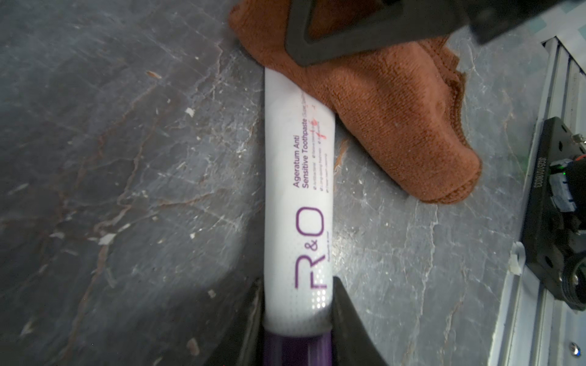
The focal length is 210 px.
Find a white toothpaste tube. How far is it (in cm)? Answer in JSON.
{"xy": [300, 121], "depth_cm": 10.6}
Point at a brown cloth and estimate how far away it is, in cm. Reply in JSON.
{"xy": [393, 90], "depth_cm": 10.9}
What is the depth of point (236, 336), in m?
0.064
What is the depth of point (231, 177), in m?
0.107
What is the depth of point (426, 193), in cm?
13.4
